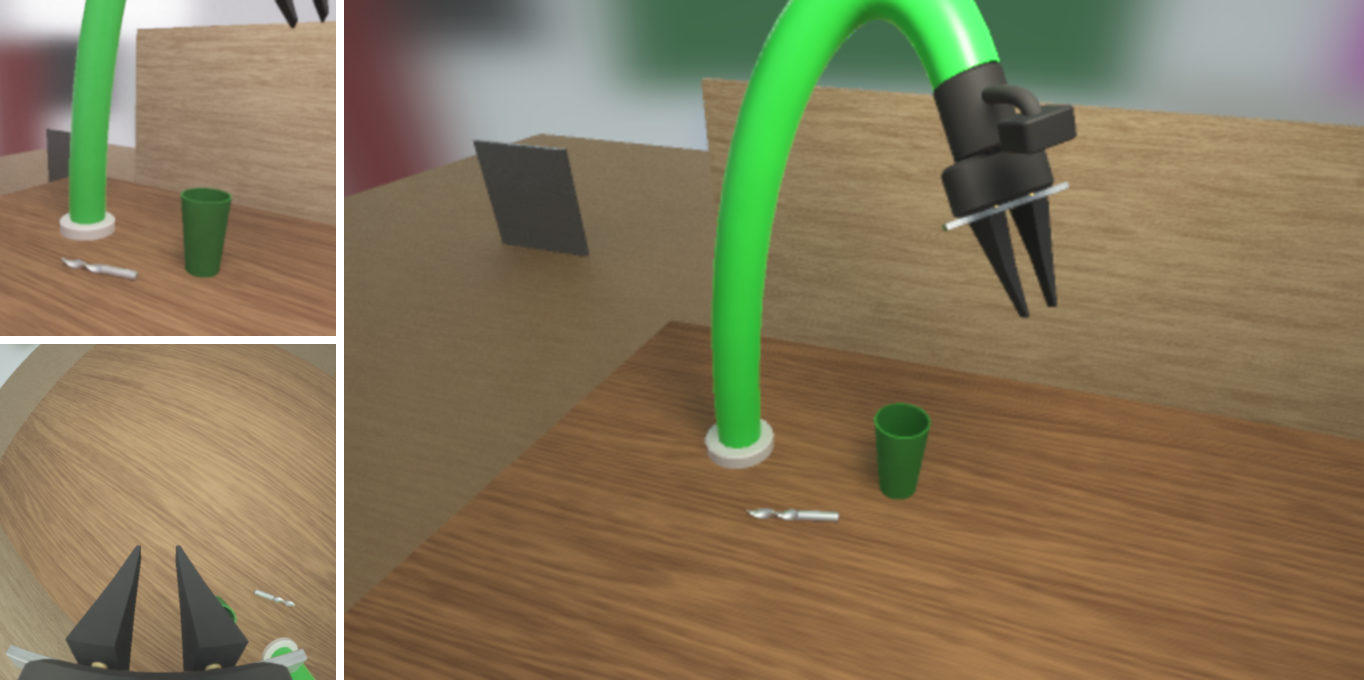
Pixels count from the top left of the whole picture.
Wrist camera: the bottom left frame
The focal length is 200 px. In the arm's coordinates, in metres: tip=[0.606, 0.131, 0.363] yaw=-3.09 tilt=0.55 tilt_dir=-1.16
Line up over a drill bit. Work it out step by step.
Drill bit: pixel (272, 597)
Where the gripper would land: (188, 549)
Error right in the image: about 0.192 m
Error up in the image: about -0.115 m
Image right, in the arm's axes = (cos(yaw), sin(yaw)) = (cos(-3.09), sin(-3.09)) = (-0.999, -0.052)
Image up, in the arm's axes = (-sin(yaw), cos(yaw)) = (0.052, -0.999)
Move = error right * image right + error up * image up = 0.192 * (-0.999, -0.052) + (-0.115) * (0.052, -0.999) = (-0.198, 0.105) m
Target = tip + move = (0.606, 0.131) + (-0.198, 0.105) = (0.408, 0.236) m
Length of the move = sqrt((-0.198)^2 + 0.105^2) = 0.224 m
Lined up before moving (within 0.02 m)? 0.224 >= 0.02, so no
